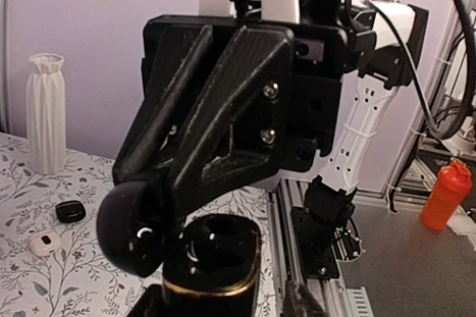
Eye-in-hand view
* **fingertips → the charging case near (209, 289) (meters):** 0.03
